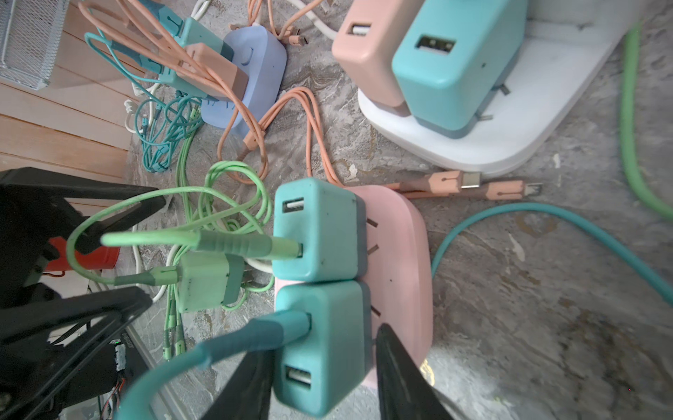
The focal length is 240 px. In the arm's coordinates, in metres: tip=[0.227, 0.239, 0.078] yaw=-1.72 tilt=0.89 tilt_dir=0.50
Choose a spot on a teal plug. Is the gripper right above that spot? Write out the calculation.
Teal plug: at (323, 363)
Where the gripper would land: (318, 339)
Error right in the image: about 0.010 m
Error up in the image: about -0.002 m
Image right, in the arm's axes = (cos(yaw), sin(yaw)) = (cos(-1.72), sin(-1.72)) = (-0.149, -0.989)
Image up, in the arm's axes = (-sin(yaw), cos(yaw)) = (0.989, -0.149)
Move = error right * image right + error up * image up = 0.010 * (-0.149, -0.989) + (-0.002) * (0.989, -0.149) = (-0.003, -0.010) m
Goal = tip + move = (0.227, 0.239) + (-0.003, -0.010) = (0.224, 0.229) m
Length of the move = sqrt((-0.003)^2 + (-0.010)^2) = 0.010 m
Lined up (within 0.02 m)? 0.010 < 0.02, so yes
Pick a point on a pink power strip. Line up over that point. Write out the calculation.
Pink power strip: at (398, 279)
Where the gripper would land: (318, 339)
Error right in the image: about 0.023 m
Error up in the image: about 0.021 m
Image right, in the arm's axes = (cos(yaw), sin(yaw)) = (cos(-1.72), sin(-1.72)) = (-0.149, -0.989)
Image up, in the arm's axes = (-sin(yaw), cos(yaw)) = (0.989, -0.149)
Move = error right * image right + error up * image up = 0.023 * (-0.149, -0.989) + 0.021 * (0.989, -0.149) = (0.017, -0.026) m
Goal = tip + move = (0.227, 0.239) + (0.017, -0.026) = (0.244, 0.213) m
Length of the move = sqrt(0.017^2 + (-0.026)^2) = 0.031 m
Already lined up (within 0.02 m)? 0.031 >= 0.02, so no
